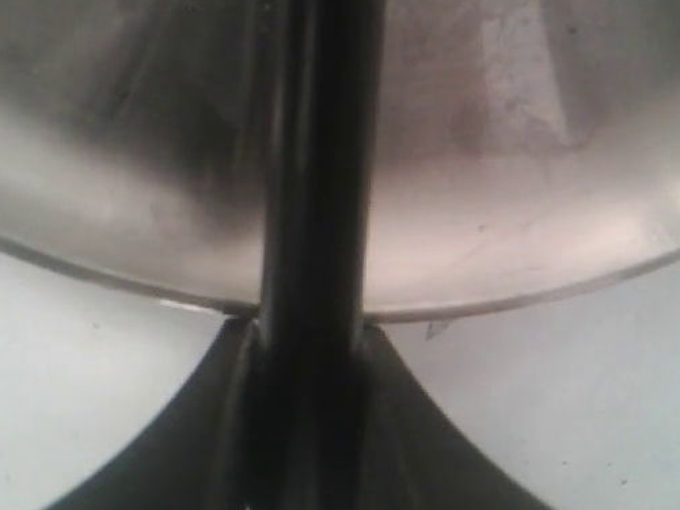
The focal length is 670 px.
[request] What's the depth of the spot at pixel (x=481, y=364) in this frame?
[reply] 15.9 cm
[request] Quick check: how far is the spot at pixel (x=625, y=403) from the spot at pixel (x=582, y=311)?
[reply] 3.3 cm
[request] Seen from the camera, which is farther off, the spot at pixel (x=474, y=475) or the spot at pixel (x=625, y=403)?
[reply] The spot at pixel (x=625, y=403)
